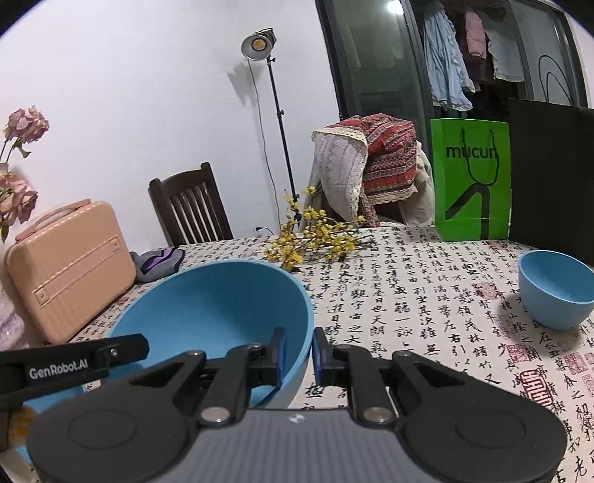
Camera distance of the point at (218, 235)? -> 130.2 centimetres or so.
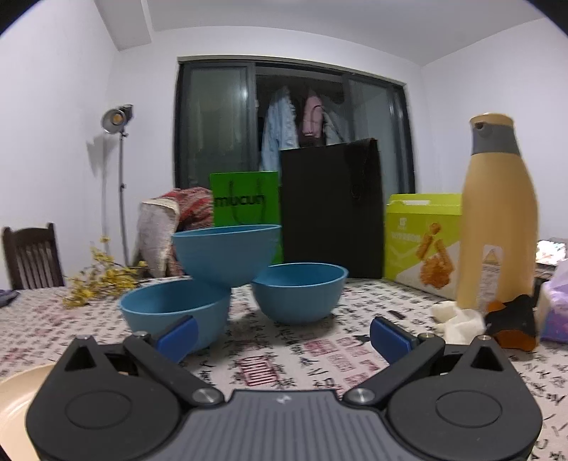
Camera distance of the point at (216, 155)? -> 209.8 centimetres or so.
